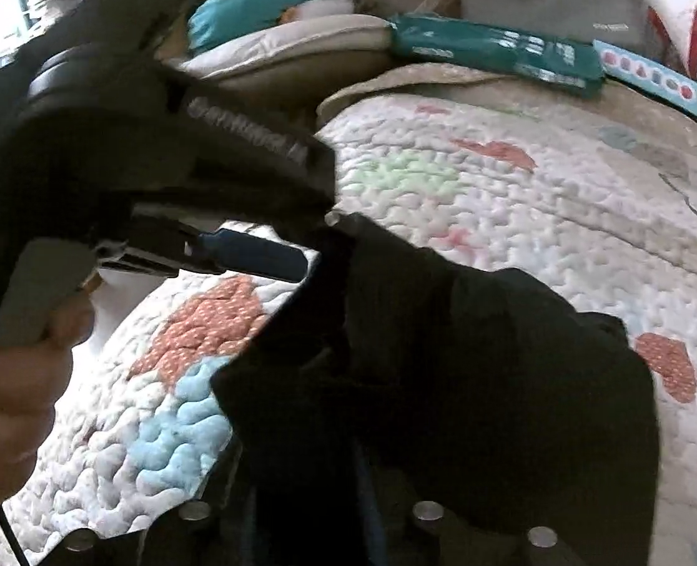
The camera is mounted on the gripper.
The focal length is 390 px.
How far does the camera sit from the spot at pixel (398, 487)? ~8.4 cm
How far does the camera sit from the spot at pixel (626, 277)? ~25.4 cm
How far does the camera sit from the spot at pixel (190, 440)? ~16.5 cm
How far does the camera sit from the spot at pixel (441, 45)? ~48.5 cm
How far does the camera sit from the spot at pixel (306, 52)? ~50.4 cm
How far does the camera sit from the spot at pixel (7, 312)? ~6.9 cm
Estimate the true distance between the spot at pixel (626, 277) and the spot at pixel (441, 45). ~42.3 cm
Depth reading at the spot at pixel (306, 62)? ~51.6 cm
